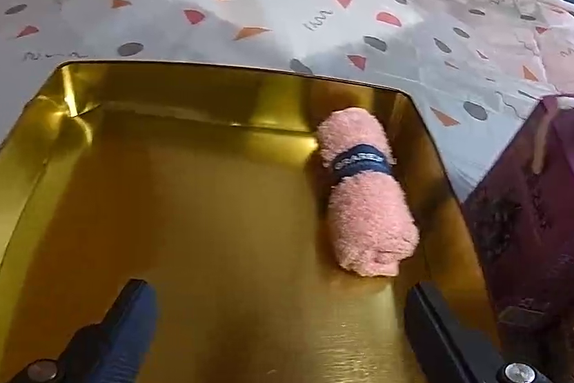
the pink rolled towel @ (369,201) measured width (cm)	4.6
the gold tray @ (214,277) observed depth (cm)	23.9
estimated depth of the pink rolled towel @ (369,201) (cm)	24.6
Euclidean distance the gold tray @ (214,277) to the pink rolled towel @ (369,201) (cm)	10.1
